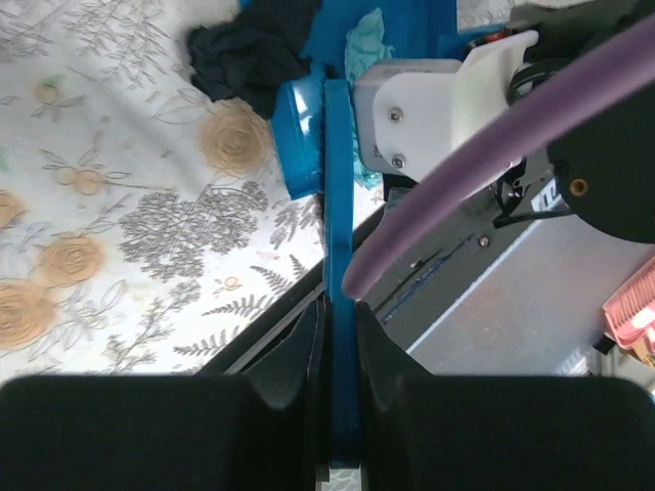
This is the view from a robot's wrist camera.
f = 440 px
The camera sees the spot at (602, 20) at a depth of 6.5 in.
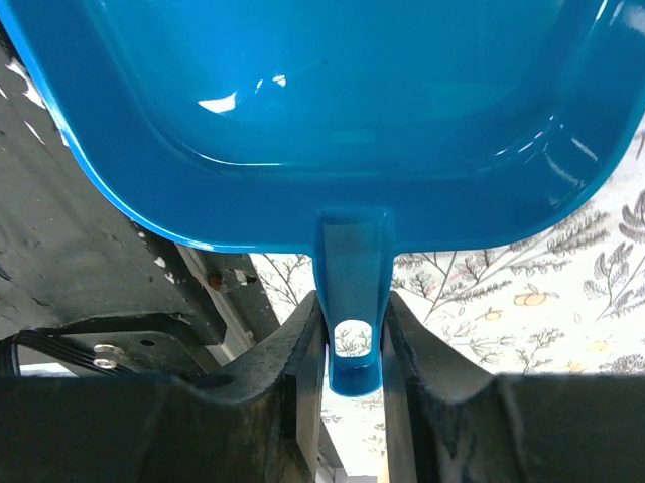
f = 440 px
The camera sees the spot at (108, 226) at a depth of 6.1 in.
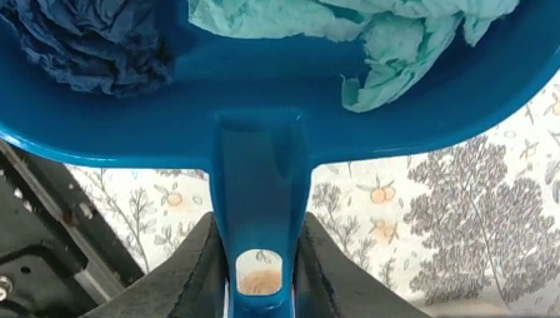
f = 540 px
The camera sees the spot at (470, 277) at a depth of 14.9 in.
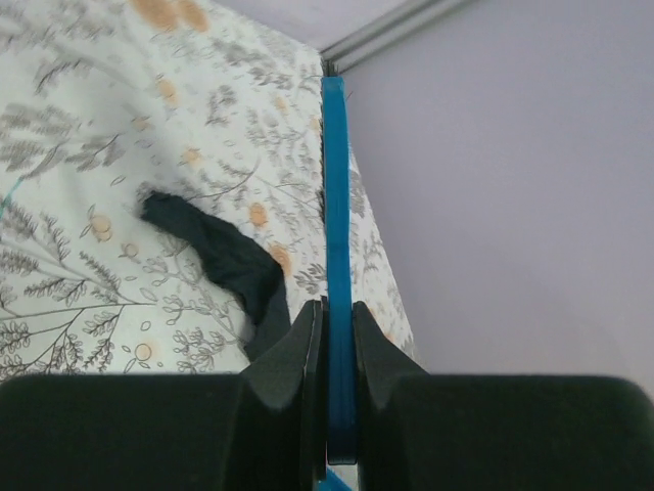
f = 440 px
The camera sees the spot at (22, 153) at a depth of 8.2 in.
